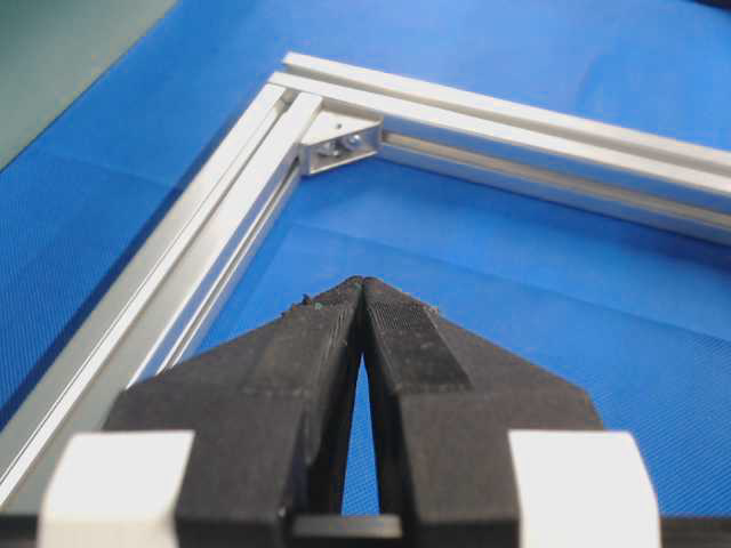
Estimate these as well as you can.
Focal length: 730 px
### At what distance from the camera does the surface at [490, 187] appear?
34.1 cm

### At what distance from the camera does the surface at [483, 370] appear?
8.8 cm

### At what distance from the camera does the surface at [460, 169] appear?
33.9 cm

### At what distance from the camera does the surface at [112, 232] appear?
31.3 cm

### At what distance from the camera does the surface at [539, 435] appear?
7.1 cm

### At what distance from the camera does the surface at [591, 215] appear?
33.2 cm

